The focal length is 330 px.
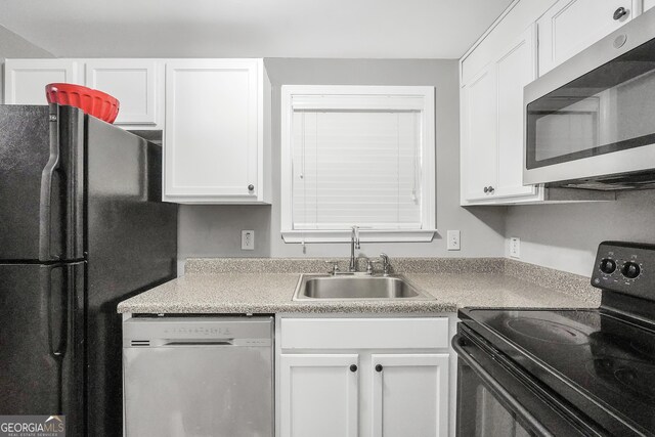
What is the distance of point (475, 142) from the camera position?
1.77 m

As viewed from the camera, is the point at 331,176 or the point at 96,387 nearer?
the point at 96,387

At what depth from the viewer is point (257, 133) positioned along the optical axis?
170 cm

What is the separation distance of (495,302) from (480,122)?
0.92m

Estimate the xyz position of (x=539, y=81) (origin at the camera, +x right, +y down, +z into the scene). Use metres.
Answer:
(0.69, -0.44, 1.07)

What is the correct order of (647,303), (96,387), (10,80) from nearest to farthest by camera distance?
(647,303) → (96,387) → (10,80)

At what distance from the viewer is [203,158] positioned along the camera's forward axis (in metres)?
1.69

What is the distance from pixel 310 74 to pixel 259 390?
5.63 feet

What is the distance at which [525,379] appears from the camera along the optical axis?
82 cm

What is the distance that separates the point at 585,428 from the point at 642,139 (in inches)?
24.6

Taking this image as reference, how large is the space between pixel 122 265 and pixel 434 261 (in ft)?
5.39

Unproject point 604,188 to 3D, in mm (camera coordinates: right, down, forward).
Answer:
(1003, -108, 1197)

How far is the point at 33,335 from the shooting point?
1.18 metres

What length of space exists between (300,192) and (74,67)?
1333 mm

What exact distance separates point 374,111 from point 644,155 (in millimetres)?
1448

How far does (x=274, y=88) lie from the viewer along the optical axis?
79.0 inches

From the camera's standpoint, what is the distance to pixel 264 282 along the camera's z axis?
1746 mm

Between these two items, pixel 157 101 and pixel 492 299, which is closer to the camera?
pixel 492 299

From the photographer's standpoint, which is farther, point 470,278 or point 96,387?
point 470,278

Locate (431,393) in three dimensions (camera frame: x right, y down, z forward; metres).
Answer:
(0.42, 0.71, 1.34)

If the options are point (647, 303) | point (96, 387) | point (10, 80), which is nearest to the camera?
point (647, 303)

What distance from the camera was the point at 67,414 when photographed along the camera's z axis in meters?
1.19

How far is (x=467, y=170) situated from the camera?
1.88 metres
